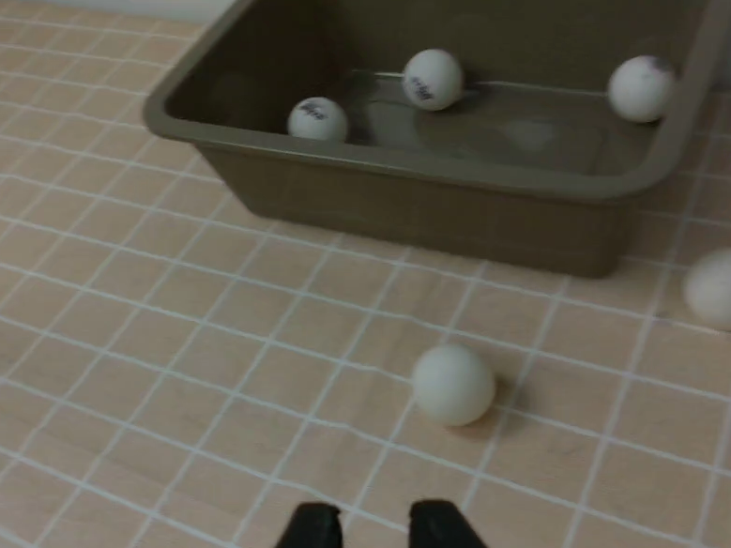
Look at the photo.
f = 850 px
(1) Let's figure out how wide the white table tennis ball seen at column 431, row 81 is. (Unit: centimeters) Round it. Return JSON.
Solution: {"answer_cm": 4}
